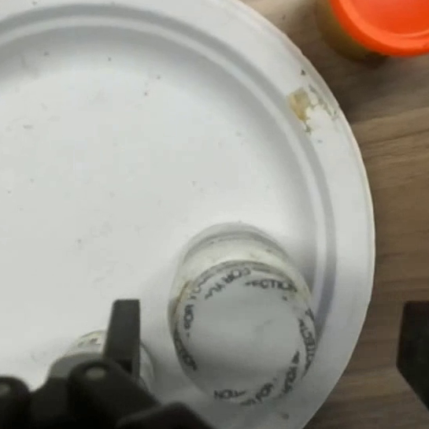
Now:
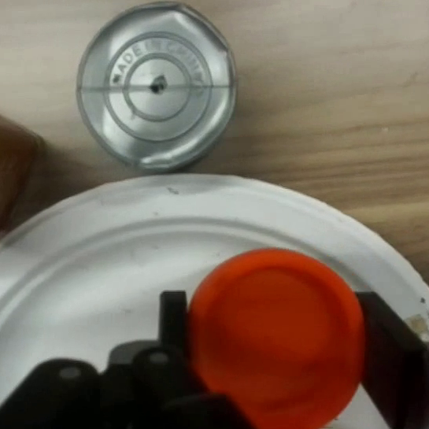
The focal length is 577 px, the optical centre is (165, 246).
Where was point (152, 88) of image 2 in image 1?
out of view
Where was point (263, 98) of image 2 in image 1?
out of view
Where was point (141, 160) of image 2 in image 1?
out of view
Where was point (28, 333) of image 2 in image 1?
out of view
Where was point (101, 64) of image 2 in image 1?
out of view
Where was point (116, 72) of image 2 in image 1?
out of view
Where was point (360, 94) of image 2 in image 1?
out of view
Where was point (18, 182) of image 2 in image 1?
out of view
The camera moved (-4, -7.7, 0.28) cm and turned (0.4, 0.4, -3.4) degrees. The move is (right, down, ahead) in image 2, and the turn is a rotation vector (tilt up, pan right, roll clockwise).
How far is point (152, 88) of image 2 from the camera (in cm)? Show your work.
Same point in image 1: out of view, so can't triangulate
Depth ≈ 15.9 cm
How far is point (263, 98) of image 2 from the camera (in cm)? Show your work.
Same point in image 1: out of view, so can't triangulate
Depth ≈ 21.9 cm
